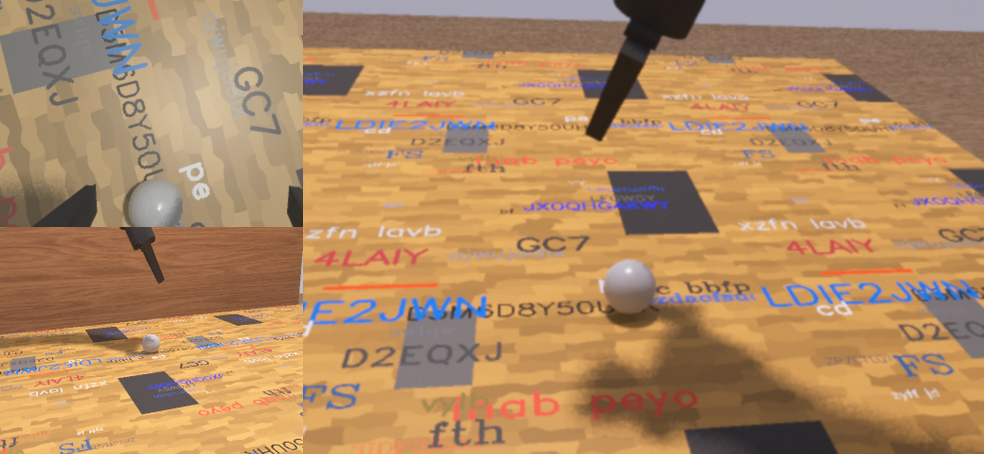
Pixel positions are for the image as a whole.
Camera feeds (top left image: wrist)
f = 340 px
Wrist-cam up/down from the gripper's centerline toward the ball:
Down
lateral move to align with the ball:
2.3 centimeters to the left
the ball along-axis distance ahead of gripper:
8.2 centimeters
